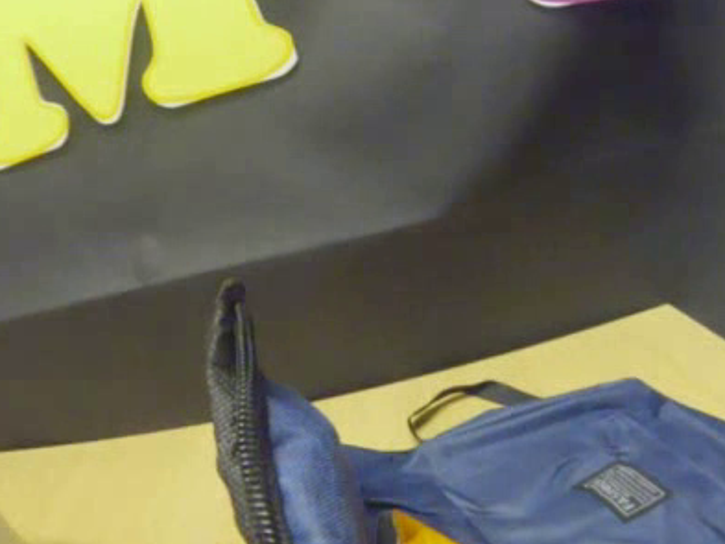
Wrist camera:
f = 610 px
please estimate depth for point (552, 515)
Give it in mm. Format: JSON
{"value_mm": 276}

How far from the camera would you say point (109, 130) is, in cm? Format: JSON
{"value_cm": 51.2}

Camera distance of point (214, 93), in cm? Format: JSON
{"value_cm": 50.0}

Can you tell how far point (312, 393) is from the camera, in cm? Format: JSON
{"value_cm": 59.6}

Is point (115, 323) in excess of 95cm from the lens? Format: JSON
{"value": false}

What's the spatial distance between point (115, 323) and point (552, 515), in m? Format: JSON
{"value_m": 0.457}

